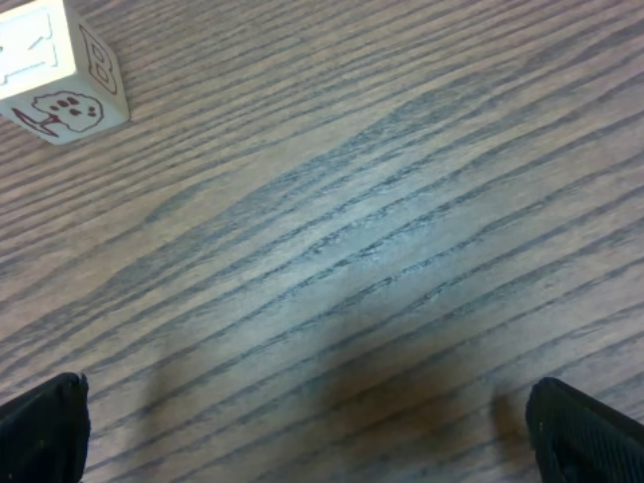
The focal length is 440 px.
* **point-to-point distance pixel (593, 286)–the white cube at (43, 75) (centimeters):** 17.1
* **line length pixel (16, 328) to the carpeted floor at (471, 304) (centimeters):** not found
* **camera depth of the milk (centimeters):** can't see any milk
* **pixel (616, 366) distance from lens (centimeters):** 12.1
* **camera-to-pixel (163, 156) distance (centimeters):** 15.0
